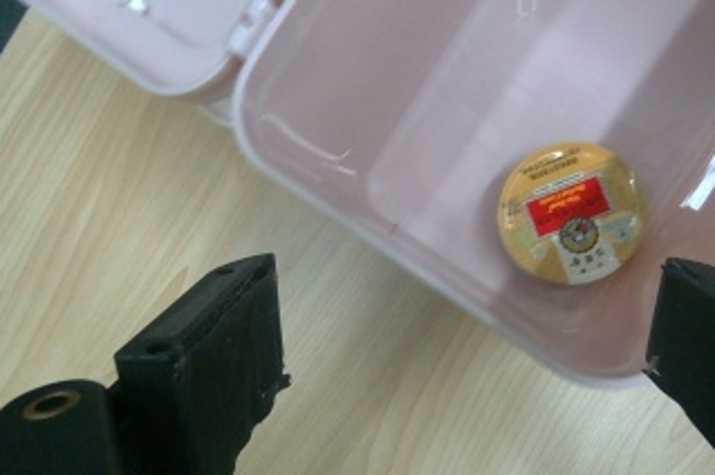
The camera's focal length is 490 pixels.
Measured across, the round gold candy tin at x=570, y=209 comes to 7.1 centimetres.
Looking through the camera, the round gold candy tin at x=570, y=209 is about 24.4 centimetres away.
